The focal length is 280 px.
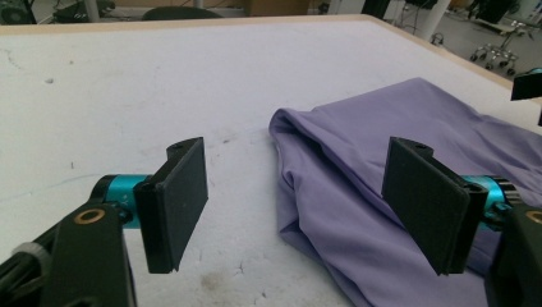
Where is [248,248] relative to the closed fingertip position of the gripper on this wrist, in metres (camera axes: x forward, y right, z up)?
(0.031, -0.021, -0.042)

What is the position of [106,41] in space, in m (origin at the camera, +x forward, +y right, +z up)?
(0.281, -0.168, 0.114)

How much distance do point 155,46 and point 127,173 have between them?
0.596 feet

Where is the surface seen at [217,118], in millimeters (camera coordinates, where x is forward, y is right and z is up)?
(221, -42, 28)

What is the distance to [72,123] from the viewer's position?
0.188m

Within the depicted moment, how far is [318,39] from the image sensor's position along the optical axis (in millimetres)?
400

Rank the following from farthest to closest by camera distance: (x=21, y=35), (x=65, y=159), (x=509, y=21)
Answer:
(x=509, y=21)
(x=21, y=35)
(x=65, y=159)

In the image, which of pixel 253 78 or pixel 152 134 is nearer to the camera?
pixel 152 134

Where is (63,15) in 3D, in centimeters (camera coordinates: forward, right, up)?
(170.2, -128.6, 85.0)

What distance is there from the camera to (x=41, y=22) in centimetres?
162.3

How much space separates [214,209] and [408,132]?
177 millimetres

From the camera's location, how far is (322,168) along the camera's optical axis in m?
0.183

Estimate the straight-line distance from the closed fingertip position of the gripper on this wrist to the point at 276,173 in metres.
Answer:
0.075

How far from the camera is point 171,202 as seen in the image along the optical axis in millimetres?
76

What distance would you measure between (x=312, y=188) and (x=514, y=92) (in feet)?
0.762

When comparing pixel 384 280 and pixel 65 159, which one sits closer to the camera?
pixel 384 280

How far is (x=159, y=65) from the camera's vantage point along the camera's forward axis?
26.5 centimetres

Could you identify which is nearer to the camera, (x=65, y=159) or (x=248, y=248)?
(x=248, y=248)

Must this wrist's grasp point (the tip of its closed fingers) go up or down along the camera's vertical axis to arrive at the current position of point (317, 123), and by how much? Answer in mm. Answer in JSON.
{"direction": "up", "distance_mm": 30}

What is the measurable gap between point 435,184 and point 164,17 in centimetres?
109.7

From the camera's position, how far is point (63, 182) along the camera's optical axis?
0.154 m

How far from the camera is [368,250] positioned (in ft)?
0.462

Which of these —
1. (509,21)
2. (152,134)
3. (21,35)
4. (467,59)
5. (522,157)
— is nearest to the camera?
(152,134)

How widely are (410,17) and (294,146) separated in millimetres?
3204

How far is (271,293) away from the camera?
130 millimetres

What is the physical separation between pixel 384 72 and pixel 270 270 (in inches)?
12.04

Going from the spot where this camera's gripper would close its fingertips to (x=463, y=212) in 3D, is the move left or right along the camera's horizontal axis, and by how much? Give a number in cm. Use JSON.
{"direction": "right", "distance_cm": 3.9}
